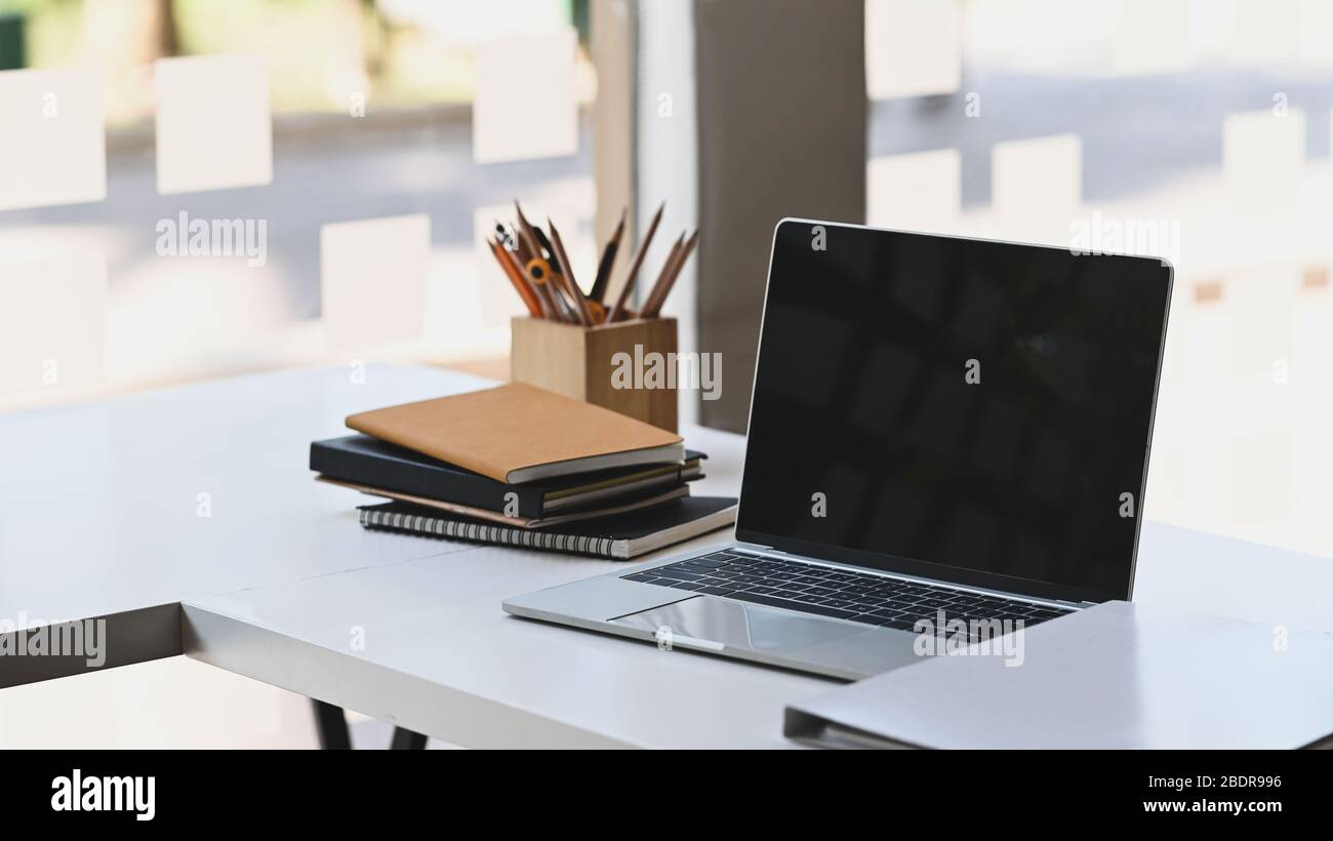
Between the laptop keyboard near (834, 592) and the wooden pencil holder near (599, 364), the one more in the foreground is the laptop keyboard.
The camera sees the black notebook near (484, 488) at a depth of 1.56 m.
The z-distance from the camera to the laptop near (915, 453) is 1.46 m.
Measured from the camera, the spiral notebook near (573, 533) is 1.54 m away.
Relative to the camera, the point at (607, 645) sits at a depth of 1.36 m.
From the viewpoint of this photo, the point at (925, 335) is 1.47 m away.
